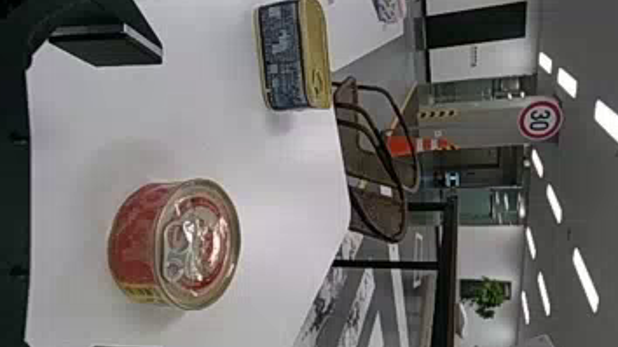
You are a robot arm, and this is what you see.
The round metal can at (173,239) less wide than 3.3 cm? Return a boolean. false
What's the distance from my viewpoint to the round metal can at (173,239)? Answer in centimeters. Round it. Just the number. 20
